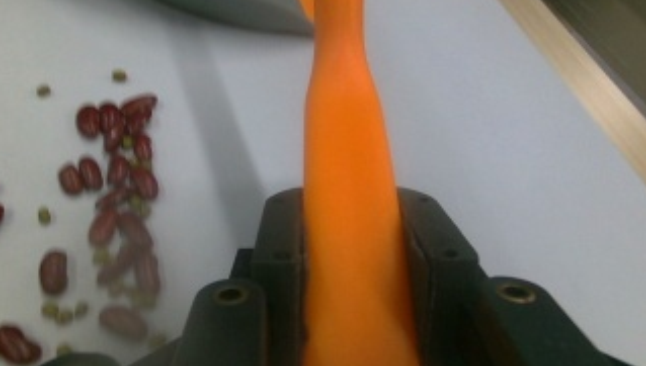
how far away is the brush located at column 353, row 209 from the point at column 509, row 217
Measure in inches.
~6.3 in
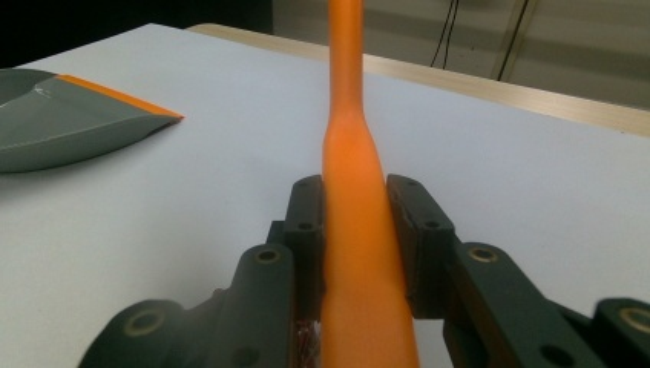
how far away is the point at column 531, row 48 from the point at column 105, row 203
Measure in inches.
~55.2 in
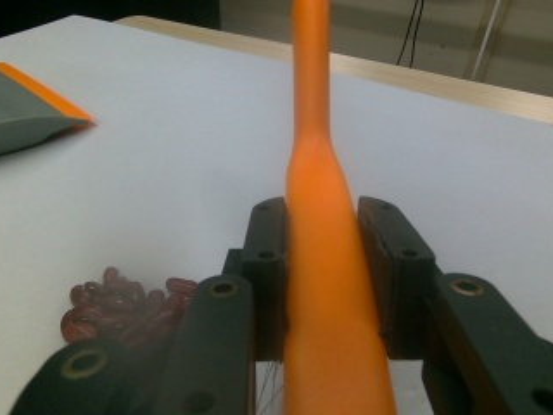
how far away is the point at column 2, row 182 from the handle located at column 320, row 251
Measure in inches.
~9.9 in
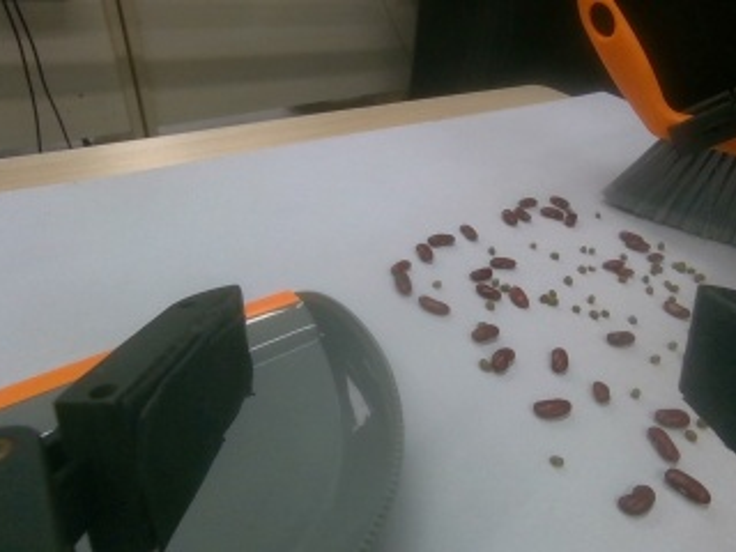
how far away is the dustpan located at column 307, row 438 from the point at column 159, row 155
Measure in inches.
~12.3 in
